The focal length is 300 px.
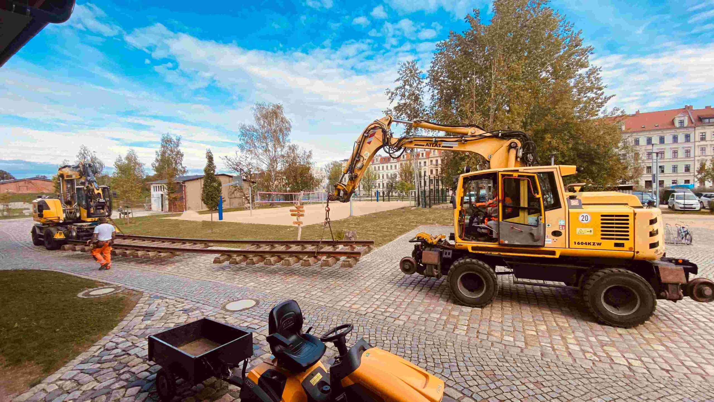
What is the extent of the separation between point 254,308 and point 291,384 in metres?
3.55

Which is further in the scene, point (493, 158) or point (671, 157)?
point (671, 157)

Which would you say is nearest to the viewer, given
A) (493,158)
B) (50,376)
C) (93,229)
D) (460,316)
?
(50,376)

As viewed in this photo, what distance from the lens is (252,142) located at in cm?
4338

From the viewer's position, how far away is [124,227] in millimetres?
20422

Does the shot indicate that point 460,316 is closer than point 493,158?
Yes

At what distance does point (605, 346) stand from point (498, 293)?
2386mm

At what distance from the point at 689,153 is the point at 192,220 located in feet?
303

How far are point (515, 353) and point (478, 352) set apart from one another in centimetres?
51

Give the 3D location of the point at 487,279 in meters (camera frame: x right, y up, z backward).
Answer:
(2.52, -1.50, -5.74)

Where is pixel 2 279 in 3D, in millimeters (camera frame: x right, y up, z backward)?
(-9365, -2057, -7855)

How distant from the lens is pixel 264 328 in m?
4.95

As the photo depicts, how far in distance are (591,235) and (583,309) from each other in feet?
5.27

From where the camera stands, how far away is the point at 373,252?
1114cm

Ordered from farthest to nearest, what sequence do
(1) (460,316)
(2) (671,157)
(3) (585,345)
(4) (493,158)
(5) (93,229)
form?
(2) (671,157)
(5) (93,229)
(4) (493,158)
(1) (460,316)
(3) (585,345)

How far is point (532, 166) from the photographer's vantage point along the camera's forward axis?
5.91m

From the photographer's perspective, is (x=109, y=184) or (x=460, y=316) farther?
(x=109, y=184)

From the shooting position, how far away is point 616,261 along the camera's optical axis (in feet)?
17.0

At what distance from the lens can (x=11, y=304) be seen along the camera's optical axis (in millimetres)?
5941

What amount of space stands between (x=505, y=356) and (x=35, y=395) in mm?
5709

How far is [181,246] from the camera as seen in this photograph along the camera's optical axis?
1061 cm

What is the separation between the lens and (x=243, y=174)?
1678 inches

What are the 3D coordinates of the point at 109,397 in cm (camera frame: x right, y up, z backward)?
(-276, -219, -332)
